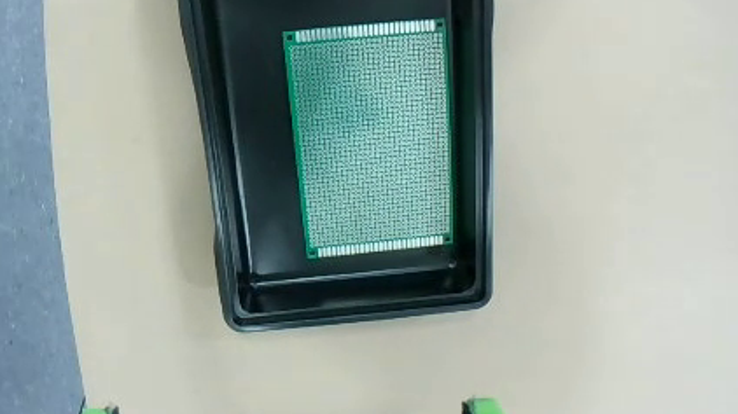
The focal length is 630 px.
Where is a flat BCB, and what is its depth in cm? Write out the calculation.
Position in the image: (371, 144)
Edges: (364, 25), (384, 249)
Size in the image = sqrt((384 - 364)^2 + (249 - 25)^2) = 225 px
Real size ≈ 11.8 cm
Depth = focal length * real size / size in the image = 630 * 11.8 / 225 = 33.0 cm
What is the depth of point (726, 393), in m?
0.388
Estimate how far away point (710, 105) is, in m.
0.310
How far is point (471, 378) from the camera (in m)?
0.369
